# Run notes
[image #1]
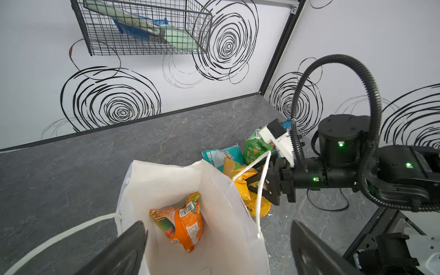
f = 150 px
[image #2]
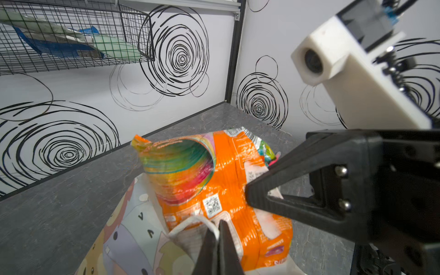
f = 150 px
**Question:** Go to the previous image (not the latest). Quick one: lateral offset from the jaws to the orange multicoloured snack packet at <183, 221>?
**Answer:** Maybe 7.5 centimeters left.

